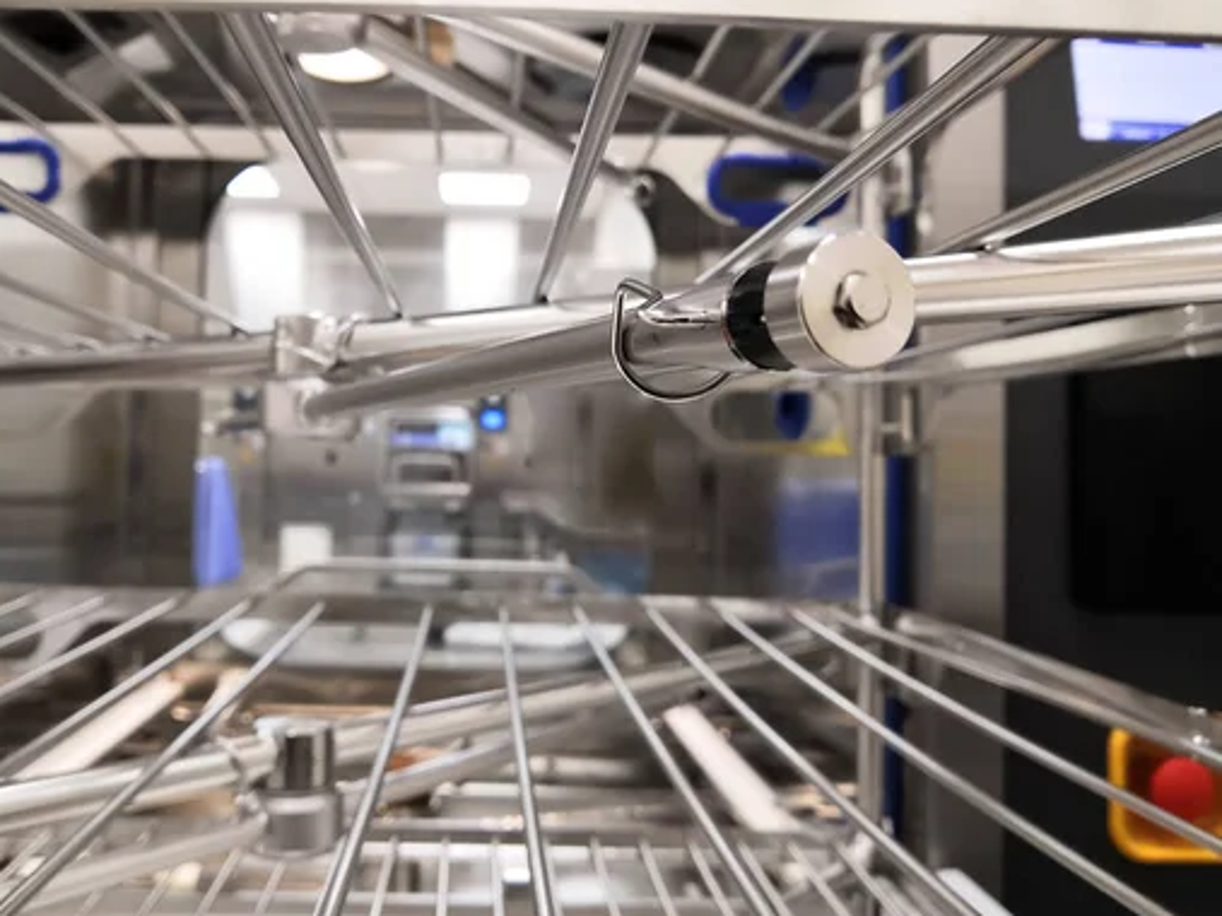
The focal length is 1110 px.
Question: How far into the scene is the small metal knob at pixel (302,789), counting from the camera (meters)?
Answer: Maybe 0.601 meters.

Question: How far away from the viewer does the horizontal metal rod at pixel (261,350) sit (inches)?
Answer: Maybe 22.5 inches.

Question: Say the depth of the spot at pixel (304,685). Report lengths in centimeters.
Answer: I'd estimate 88.1 centimeters.

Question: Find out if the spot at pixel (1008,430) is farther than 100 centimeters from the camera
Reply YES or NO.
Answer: NO

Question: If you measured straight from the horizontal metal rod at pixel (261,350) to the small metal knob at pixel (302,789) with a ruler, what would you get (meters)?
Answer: approx 0.238 meters

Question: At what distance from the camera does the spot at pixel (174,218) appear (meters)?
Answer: The camera is 0.887 meters from the spot at pixel (174,218).

